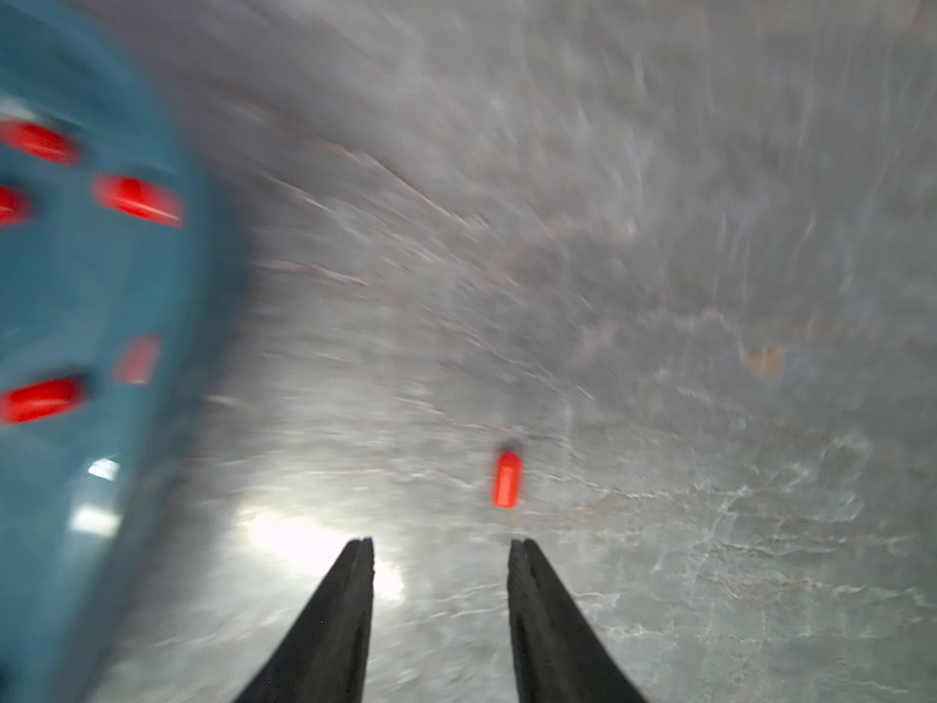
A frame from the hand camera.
distance from fingertips to the box located at (55, 486): 15.2 centimetres
